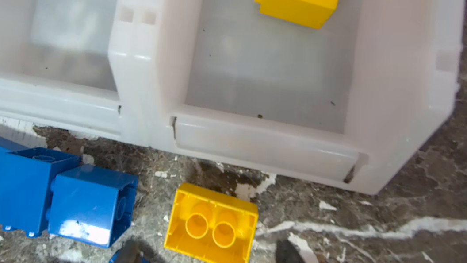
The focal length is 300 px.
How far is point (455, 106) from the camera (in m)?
0.176
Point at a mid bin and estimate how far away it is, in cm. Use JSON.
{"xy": [41, 98], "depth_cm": 16.3}
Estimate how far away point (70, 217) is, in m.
0.169
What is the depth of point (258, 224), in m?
0.186
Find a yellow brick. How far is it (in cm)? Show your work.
Position in the image: (212, 226)
Edge pixels: (170, 215), (253, 241)
Span in the image = √((253 − 170)² + (241 − 215)²) = 87 px
True span ≈ 4.8 cm
Distance from the camera = focal length × true span ÷ span in the image = 300 × 4.8 ÷ 87 = 16.6 cm
